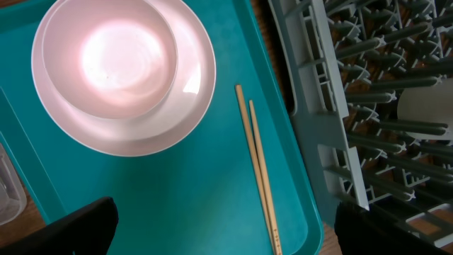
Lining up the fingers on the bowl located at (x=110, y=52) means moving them 127 mm to the left and 37 mm up.
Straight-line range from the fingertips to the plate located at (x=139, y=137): 200 mm.
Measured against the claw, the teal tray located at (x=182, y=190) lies left.
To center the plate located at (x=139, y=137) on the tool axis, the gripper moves 102 mm to the left and 54 mm down.
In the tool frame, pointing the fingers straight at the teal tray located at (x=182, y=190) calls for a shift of 55 mm to the left and 124 mm down.
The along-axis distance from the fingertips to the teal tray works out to 152 mm.
